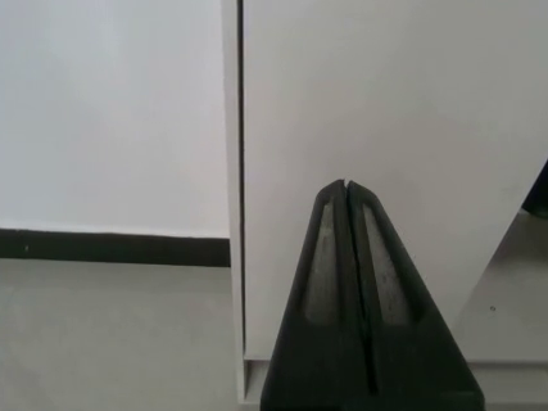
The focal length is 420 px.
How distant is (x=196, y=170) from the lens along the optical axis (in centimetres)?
67.3

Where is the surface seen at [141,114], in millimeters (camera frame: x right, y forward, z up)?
(-185, 618, 128)

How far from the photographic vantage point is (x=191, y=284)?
0.776m

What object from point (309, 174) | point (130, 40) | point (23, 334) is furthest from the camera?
point (23, 334)

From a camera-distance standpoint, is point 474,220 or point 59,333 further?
point 59,333

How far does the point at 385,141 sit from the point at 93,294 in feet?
2.076

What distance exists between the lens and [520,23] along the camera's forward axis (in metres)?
0.248

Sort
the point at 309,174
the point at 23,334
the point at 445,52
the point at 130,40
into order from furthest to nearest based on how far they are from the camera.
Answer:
the point at 23,334
the point at 130,40
the point at 309,174
the point at 445,52

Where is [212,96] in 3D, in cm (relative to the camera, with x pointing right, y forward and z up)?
(-8.3, 59.2, 14.9)

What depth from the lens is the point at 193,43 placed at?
1.800 feet

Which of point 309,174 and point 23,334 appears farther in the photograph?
point 23,334

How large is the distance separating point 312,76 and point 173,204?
0.493 meters

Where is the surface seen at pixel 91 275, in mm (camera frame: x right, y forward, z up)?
(-324, 787, -126)

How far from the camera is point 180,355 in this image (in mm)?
683

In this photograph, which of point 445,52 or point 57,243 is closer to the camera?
point 445,52

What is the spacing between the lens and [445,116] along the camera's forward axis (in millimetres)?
290

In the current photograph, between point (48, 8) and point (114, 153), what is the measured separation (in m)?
0.205

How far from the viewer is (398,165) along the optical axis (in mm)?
318

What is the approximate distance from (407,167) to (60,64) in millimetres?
485

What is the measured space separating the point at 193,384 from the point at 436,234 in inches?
18.16

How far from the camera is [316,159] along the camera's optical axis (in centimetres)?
31.4

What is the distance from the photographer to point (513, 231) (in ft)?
2.303

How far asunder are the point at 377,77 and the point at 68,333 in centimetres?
65.6
